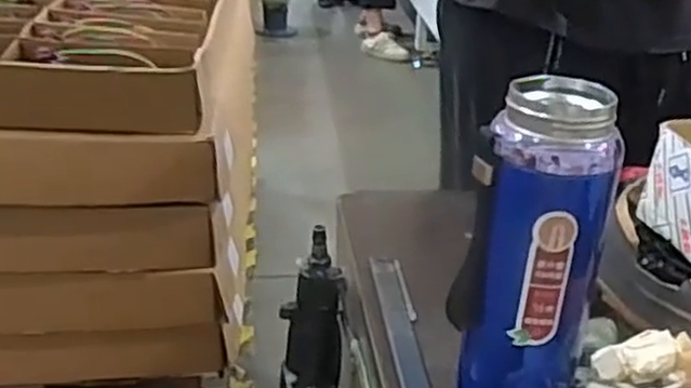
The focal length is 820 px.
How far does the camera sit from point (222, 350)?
4.605 ft

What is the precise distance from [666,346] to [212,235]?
906mm

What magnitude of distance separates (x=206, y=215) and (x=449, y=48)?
0.497 m

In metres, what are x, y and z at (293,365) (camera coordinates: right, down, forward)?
(-0.046, 0.154, 0.737)

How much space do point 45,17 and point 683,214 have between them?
1.134 m

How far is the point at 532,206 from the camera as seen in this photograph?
0.469 m

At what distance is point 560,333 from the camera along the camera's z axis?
0.501 meters

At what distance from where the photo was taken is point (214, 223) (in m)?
1.351

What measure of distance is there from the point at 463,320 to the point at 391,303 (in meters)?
0.143

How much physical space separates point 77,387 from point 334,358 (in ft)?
2.782

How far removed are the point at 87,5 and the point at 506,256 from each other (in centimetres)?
119.6

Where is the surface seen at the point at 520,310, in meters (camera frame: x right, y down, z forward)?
(0.103, 0.069, 0.473)

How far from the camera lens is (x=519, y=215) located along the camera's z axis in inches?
18.64

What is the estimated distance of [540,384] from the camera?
49.9cm

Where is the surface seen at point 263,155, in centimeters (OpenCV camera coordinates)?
(-25.8, -12.0, 275.5)

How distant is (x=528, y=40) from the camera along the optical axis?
89.6 cm

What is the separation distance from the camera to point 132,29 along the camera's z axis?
4.550ft

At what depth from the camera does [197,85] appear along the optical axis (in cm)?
124.4
